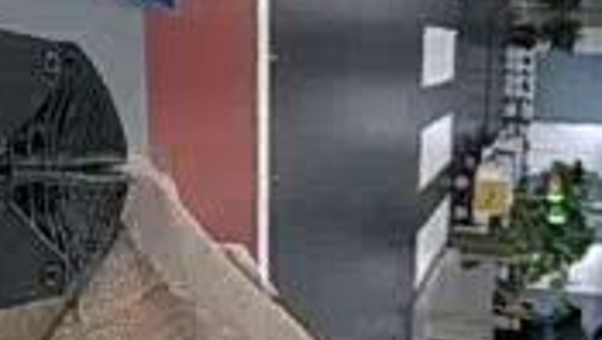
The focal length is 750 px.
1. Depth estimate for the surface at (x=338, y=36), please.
4.06m.
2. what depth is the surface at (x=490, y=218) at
8.70m.
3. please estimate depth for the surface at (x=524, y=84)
13.13m.
